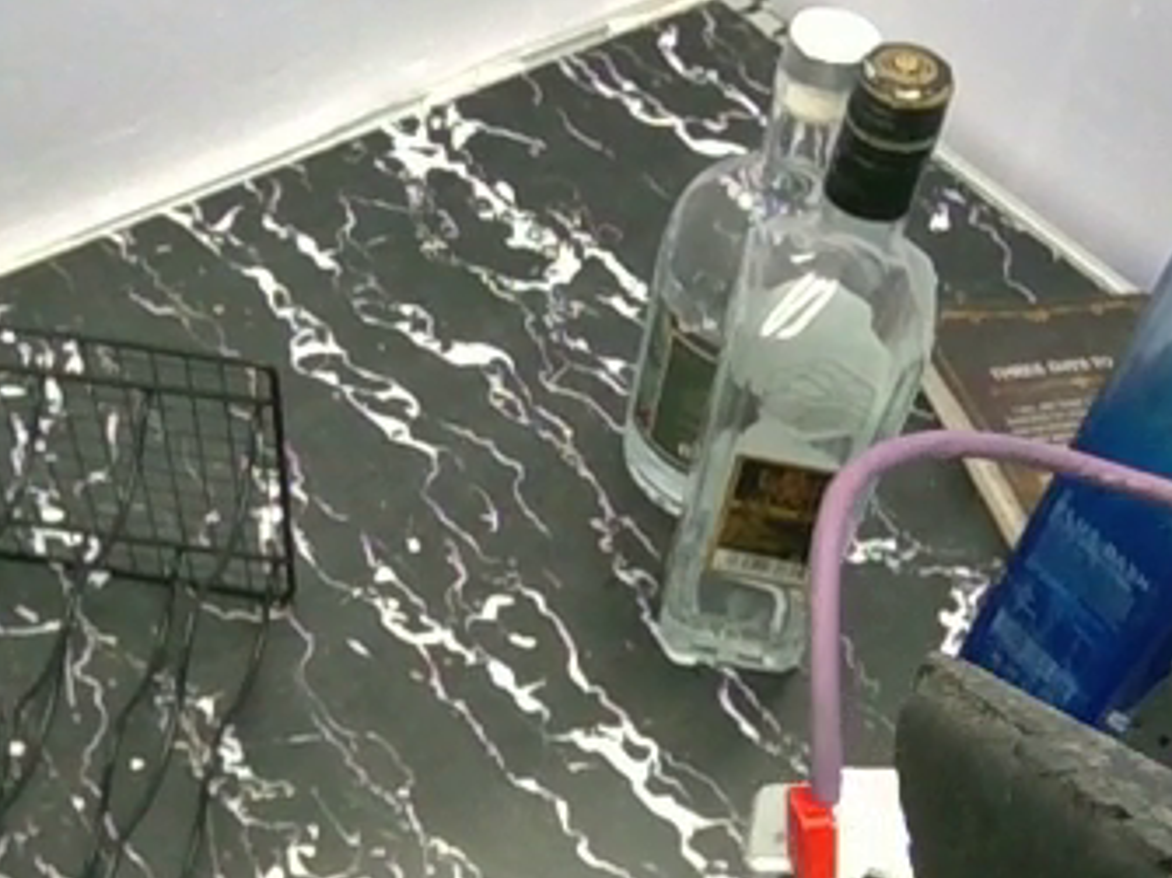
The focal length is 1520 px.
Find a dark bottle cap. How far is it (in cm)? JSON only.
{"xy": [907, 78], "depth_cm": 44.4}
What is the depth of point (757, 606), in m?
0.61
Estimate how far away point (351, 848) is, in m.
0.58
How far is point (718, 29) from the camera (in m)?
0.94
